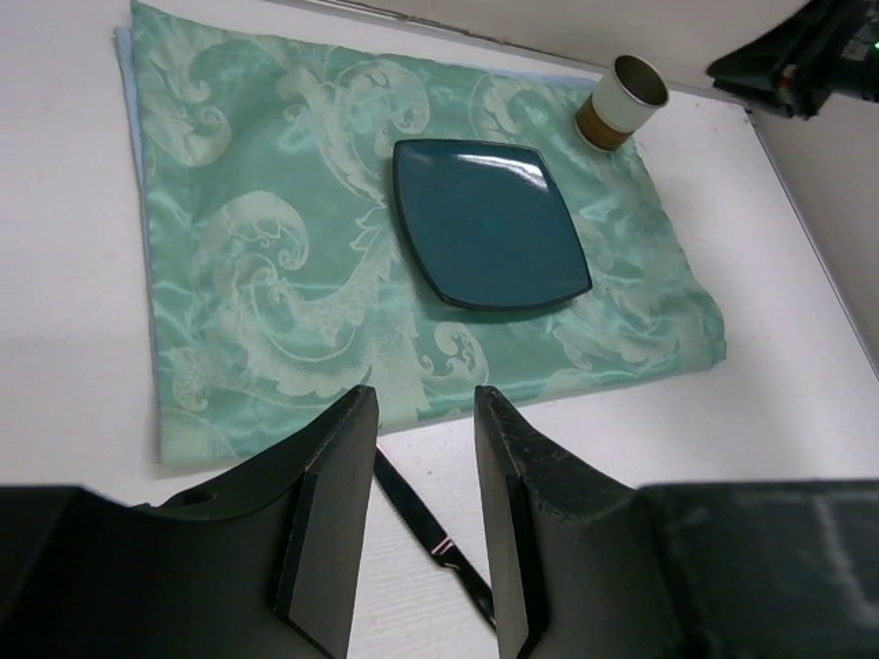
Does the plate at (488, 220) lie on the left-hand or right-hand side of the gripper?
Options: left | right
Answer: right
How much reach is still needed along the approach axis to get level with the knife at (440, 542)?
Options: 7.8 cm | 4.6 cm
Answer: 4.6 cm
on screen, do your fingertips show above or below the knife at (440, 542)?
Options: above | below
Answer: above
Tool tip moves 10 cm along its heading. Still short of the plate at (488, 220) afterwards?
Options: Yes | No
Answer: Yes
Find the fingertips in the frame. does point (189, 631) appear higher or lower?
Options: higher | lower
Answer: lower
